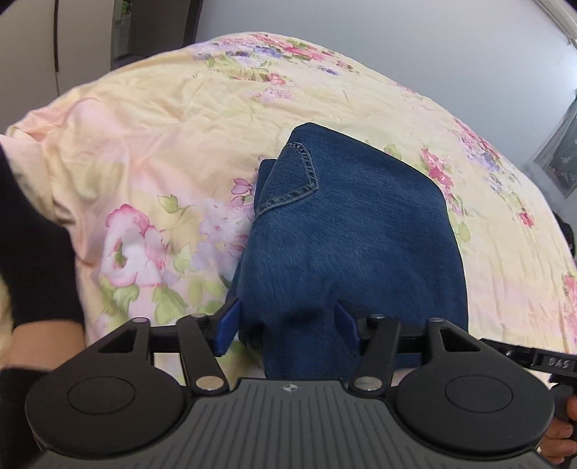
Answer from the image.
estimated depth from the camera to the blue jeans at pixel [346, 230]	239 millimeters
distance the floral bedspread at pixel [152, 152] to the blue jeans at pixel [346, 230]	236 millimeters
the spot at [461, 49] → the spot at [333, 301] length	2190 millimeters
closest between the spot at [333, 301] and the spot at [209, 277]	The spot at [333, 301]
